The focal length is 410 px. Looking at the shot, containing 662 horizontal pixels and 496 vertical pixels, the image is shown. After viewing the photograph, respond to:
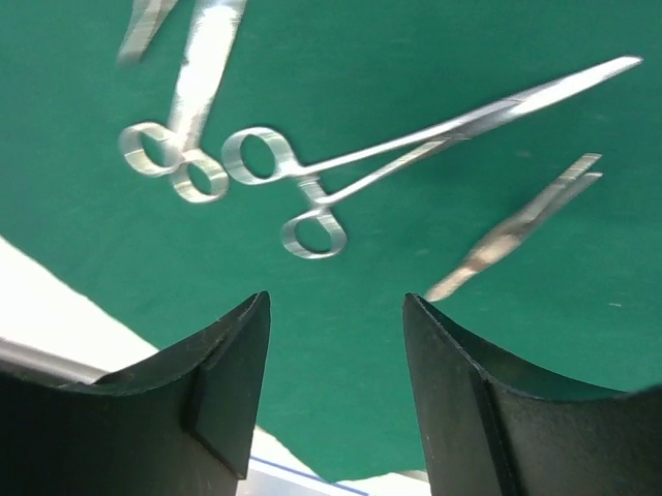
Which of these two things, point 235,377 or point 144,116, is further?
point 144,116

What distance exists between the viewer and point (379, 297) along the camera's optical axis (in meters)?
0.23

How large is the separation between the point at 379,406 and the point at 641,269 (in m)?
0.19

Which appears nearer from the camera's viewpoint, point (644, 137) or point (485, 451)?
point (485, 451)

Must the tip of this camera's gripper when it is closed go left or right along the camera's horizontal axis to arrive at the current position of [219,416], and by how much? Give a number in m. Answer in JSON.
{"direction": "left", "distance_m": 0.025}

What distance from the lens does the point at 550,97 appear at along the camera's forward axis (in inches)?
5.46

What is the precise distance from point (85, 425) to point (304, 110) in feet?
0.48

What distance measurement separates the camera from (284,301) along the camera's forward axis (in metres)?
0.25

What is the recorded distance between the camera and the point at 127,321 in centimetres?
33.6

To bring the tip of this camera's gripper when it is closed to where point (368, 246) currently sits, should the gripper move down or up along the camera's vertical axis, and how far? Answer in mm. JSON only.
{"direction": "up", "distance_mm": 22}

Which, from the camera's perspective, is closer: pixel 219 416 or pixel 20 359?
pixel 219 416

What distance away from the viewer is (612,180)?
15.0 cm

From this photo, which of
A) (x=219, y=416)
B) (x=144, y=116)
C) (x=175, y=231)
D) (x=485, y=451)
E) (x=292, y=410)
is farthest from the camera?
(x=292, y=410)

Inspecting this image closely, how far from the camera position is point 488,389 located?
68mm

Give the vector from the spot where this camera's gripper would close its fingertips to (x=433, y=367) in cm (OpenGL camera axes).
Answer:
(2.6, -1.1, 4.5)

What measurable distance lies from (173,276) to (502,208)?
211mm

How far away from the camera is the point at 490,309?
0.21 metres

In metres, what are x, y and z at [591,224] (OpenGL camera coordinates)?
(0.102, 0.012, -0.163)

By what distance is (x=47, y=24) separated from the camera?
0.18 meters

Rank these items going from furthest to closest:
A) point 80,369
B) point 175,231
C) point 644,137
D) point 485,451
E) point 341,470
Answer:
1. point 80,369
2. point 341,470
3. point 175,231
4. point 644,137
5. point 485,451

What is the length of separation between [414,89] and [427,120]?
13 mm

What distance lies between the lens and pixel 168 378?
0.07 metres

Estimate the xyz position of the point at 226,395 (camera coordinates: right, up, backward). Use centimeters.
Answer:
(-2.6, -3.3, -9.4)

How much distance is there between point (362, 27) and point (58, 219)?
24.6 centimetres

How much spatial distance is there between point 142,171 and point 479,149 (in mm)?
174

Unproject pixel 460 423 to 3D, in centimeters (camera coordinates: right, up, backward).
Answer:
(2.5, -3.4, -8.2)

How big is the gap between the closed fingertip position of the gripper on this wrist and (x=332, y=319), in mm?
104
